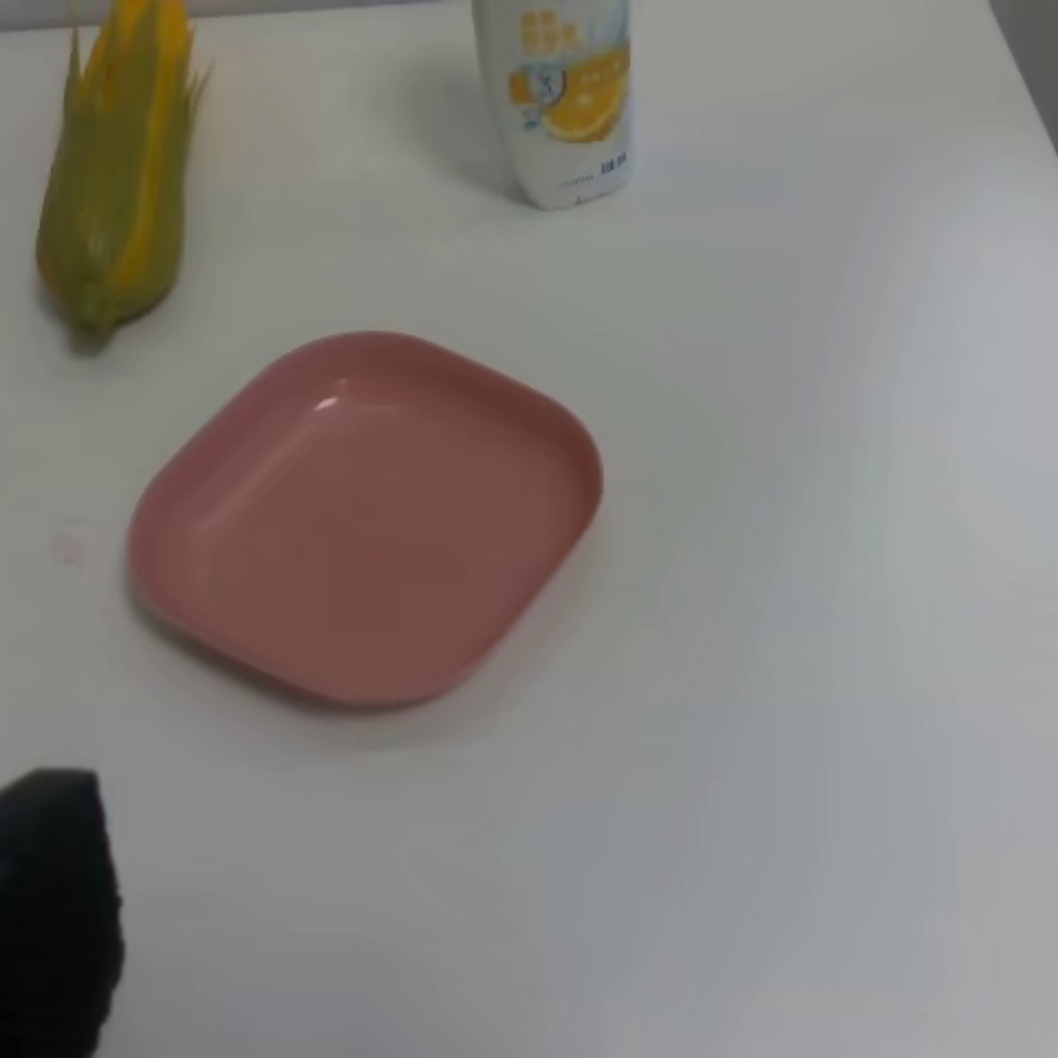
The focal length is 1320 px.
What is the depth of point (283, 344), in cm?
51.0
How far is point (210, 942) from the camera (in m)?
0.376
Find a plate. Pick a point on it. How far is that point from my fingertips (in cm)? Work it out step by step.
Where the fingertips would meet: pixel (689, 877), depth ≈ 12.0 cm
Plate: pixel (351, 534), depth ≈ 45.5 cm
Forward = object depth - fingertip depth = 45.5 - 12.0 = 33.5 cm
Right of the fingertips ≈ -10.3 cm
Down from the fingertips ≈ -3.1 cm
Straight-line distance = √(forward² + right² + down²) = √(33.5² + (-10.3)² + (-3.1)²) = 35.2 cm
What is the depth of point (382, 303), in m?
0.523
